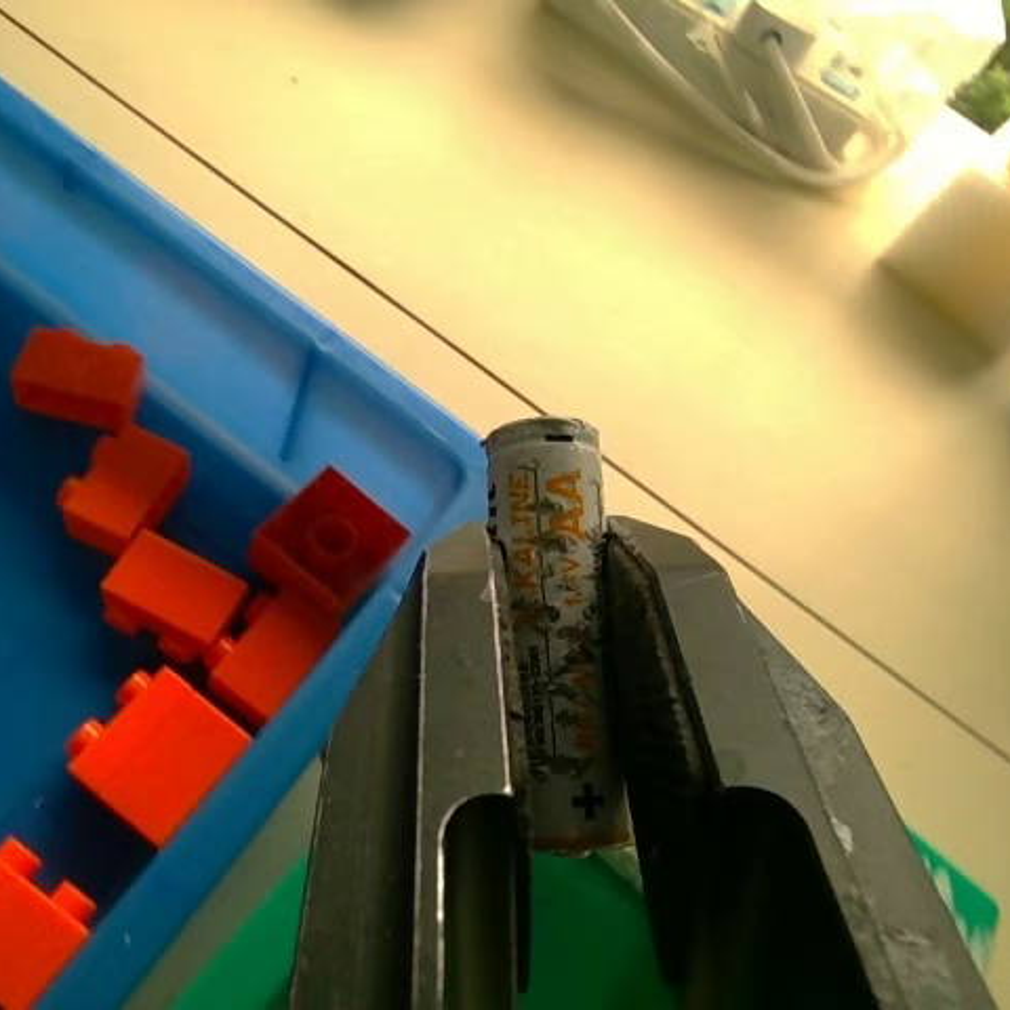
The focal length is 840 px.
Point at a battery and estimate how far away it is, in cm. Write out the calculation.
Pixel: (543, 461)
Opposite edges: (539, 419), (573, 854)
Span in the image = √((573 - 539)² + (854 - 419)²) = 436 px
Physical span ≈ 4.8 cm
Depth = focal length · physical span / span in the image = 840 · 4.8 / 436 = 9.2 cm
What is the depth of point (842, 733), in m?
0.063
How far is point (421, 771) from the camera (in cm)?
5.9
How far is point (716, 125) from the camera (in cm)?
40.1
